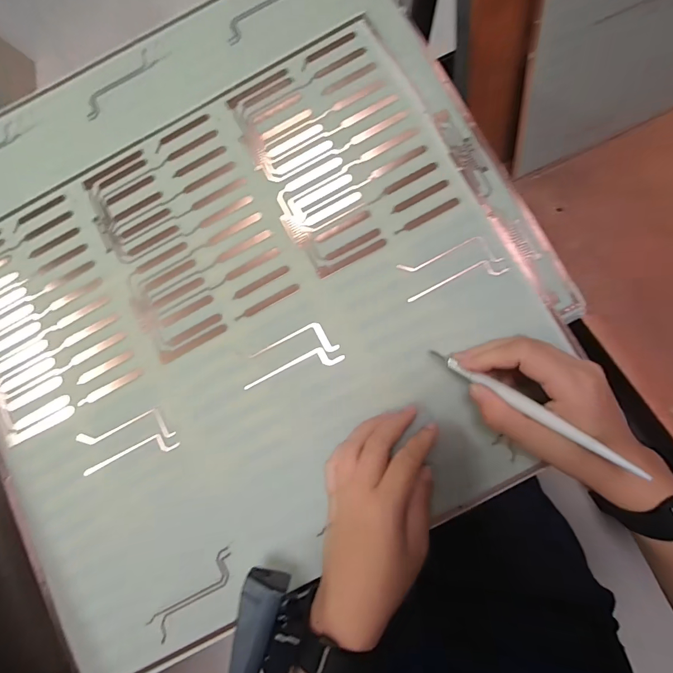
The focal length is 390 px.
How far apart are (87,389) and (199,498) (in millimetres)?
141

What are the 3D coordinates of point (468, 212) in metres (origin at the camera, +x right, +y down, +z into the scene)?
(0.114, -0.107, 0.339)

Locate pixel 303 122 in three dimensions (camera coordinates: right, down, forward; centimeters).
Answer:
(-3.1, -19.9, 36.5)

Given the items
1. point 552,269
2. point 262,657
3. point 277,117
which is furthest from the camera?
point 277,117

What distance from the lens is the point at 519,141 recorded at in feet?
1.668

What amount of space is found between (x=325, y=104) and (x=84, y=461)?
38.9 centimetres

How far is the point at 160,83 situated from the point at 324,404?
1.184 feet

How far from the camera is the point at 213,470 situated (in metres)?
0.334

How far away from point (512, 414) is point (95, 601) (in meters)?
0.364

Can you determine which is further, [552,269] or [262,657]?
[552,269]

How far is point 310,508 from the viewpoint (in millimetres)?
316

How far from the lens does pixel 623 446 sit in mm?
257

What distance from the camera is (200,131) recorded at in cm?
37.3

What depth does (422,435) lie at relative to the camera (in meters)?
0.297

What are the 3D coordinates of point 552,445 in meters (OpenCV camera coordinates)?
(0.142, 0.071, 0.257)

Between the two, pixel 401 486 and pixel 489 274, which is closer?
pixel 401 486

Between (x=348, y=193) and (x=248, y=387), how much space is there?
19.4 cm

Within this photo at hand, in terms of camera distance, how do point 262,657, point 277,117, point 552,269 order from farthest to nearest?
point 277,117 > point 552,269 > point 262,657

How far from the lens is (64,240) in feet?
1.214

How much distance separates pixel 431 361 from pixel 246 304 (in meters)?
0.168

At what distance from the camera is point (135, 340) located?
0.352 metres

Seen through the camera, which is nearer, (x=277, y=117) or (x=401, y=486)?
(x=401, y=486)

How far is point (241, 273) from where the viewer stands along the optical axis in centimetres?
35.2
